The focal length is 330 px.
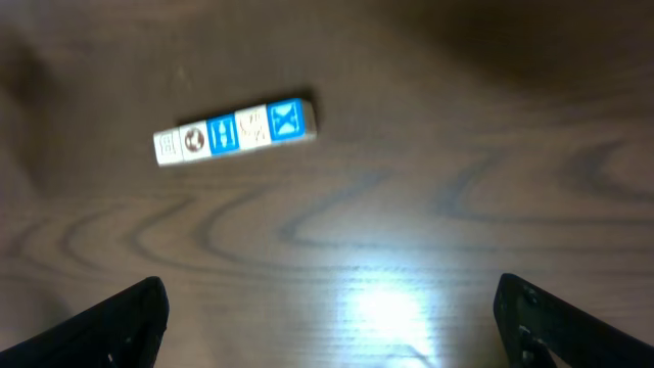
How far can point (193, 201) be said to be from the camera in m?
0.333

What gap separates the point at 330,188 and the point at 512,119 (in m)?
0.148

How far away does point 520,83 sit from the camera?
23.5 cm

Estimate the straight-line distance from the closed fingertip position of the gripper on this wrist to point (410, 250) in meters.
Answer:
0.189

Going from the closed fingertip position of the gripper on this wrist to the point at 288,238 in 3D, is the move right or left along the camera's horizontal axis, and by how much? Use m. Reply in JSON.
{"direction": "left", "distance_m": 0.032}

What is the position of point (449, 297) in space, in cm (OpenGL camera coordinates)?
(9.9, -9.1, -26.2)

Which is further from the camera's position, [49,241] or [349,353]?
[49,241]

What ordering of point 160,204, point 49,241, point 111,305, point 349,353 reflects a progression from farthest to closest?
point 49,241 → point 160,204 → point 349,353 → point 111,305

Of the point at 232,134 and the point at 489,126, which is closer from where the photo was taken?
the point at 489,126

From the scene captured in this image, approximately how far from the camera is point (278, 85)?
29.4cm

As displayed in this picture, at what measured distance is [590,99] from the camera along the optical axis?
0.731ft

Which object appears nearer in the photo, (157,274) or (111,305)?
(111,305)

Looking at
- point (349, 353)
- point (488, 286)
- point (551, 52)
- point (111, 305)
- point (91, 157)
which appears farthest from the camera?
point (91, 157)

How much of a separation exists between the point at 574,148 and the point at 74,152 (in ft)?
1.605

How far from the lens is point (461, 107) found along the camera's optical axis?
24.9 cm

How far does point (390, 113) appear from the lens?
0.872 ft

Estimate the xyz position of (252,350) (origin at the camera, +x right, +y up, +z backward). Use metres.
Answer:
(-0.070, -0.165, -0.325)

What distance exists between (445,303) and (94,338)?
25.1 centimetres

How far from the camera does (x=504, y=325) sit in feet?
0.298

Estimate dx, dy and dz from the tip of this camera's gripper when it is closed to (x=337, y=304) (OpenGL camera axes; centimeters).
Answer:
(1.2, -7.2, -19.8)

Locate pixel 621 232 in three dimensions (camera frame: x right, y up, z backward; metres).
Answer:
(0.202, -0.034, -0.223)

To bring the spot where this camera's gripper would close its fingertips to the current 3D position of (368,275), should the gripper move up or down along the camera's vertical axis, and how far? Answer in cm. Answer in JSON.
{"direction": "down", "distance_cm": 4.4}

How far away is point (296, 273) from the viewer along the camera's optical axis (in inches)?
11.91

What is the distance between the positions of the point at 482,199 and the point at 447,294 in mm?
80

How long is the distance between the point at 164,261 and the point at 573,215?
1.218ft

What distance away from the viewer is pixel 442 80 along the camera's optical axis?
0.825ft

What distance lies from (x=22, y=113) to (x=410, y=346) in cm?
51.1
